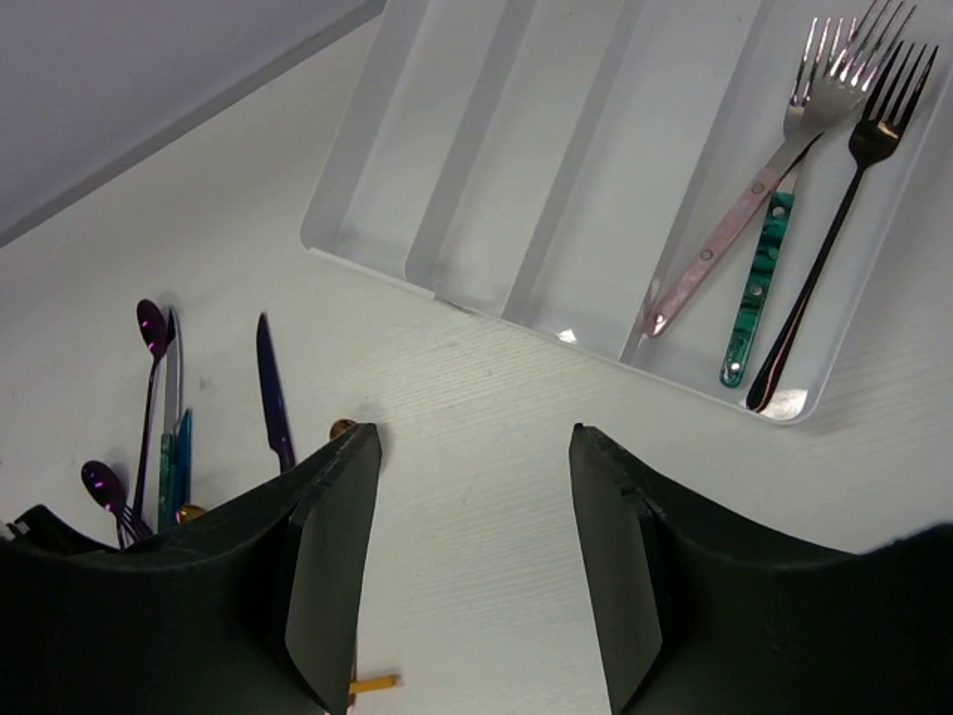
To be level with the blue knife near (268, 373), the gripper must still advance 22.6 centimeters.
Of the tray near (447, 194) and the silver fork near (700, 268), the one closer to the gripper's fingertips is the silver fork.
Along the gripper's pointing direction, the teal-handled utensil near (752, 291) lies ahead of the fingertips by 16.5 centimeters.
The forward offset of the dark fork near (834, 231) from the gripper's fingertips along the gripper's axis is 18.4 centimeters.
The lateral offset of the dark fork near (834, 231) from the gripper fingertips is 20.1 centimeters right.
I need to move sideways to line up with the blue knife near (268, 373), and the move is 17.1 centimeters left.
